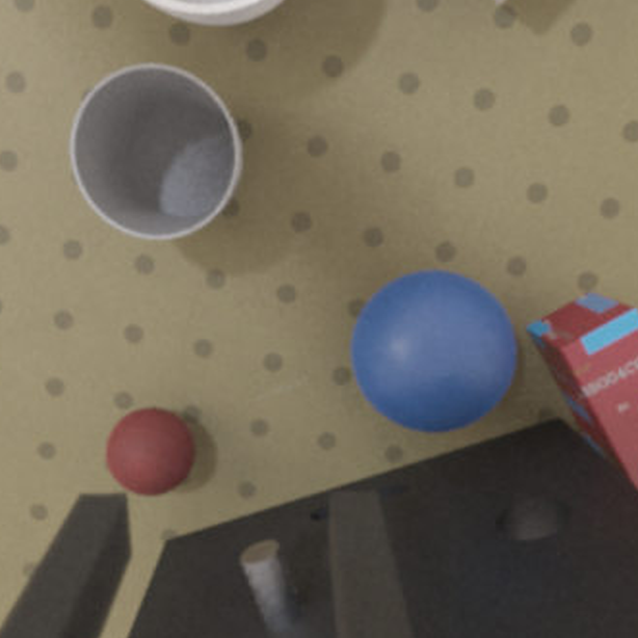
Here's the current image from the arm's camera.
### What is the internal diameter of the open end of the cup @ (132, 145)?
5.7 centimetres

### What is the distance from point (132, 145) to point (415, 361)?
15.3 centimetres

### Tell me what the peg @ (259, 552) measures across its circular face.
1.4 centimetres

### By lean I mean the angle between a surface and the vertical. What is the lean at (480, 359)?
66 deg

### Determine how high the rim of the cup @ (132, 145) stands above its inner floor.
5.8 centimetres

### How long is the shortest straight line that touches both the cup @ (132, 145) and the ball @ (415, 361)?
6.9 centimetres

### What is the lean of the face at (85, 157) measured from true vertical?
3 deg

